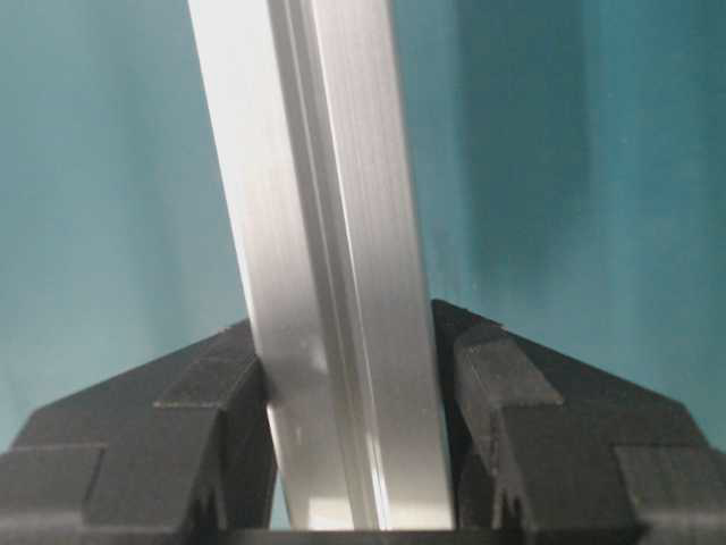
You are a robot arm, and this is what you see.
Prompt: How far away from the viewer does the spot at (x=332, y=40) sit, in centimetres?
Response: Approx. 11.0 centimetres.

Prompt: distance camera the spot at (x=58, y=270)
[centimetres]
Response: Approx. 31.5 centimetres.

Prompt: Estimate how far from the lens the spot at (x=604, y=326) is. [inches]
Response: Approx. 11.5 inches.

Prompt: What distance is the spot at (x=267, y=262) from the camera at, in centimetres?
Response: Approx. 11.7 centimetres.

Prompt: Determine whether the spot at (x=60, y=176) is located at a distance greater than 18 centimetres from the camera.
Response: Yes.

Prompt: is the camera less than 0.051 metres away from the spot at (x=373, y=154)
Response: No.

